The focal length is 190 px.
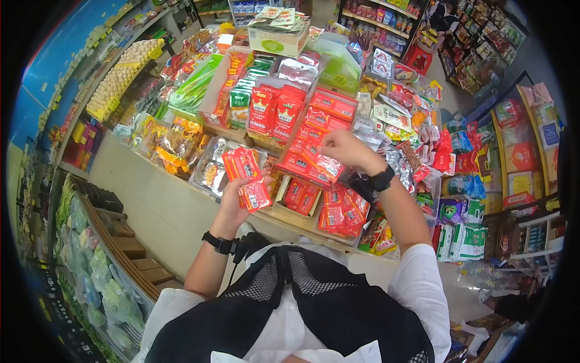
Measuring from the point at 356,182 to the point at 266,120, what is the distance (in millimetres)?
293

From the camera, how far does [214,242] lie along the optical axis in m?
0.371

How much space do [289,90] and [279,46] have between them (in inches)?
6.10

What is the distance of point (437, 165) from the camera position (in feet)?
1.886

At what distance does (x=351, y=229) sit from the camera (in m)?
0.558

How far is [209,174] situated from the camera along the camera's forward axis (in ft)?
1.872

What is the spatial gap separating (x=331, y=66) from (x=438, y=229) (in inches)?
61.00

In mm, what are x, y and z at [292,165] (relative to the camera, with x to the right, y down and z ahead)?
(9, -23, 518)

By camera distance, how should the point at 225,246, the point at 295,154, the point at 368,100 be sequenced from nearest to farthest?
the point at 225,246, the point at 295,154, the point at 368,100

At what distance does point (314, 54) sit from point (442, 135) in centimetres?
64.6

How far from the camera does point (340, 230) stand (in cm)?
56.5

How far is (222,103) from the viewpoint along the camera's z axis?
0.598 meters

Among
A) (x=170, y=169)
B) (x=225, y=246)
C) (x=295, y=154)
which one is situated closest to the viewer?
(x=225, y=246)

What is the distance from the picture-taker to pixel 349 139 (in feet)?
1.189

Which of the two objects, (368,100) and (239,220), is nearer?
(239,220)

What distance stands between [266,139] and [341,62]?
36.2 centimetres

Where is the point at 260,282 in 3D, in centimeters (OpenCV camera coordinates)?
(-5.3, 19.6, 29.4)

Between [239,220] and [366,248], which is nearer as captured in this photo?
[239,220]

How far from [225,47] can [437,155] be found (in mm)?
971

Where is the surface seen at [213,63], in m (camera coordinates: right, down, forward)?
(-0.318, -0.468, 0.637)

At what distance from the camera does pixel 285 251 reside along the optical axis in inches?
16.64

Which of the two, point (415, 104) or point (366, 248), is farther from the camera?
point (415, 104)

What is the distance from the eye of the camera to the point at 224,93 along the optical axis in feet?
1.919
